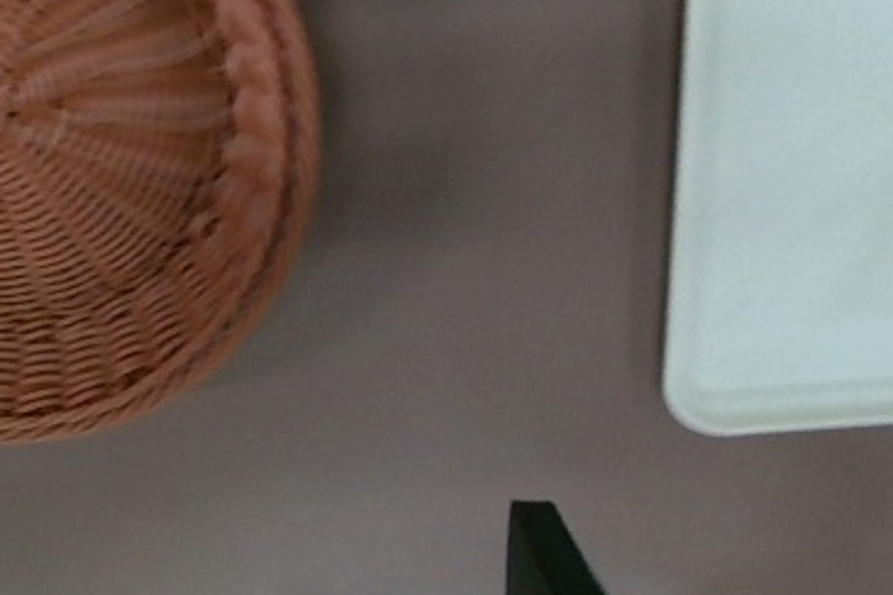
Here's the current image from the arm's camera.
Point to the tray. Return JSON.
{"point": [838, 125]}
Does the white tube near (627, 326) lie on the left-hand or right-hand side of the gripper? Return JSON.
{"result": null}
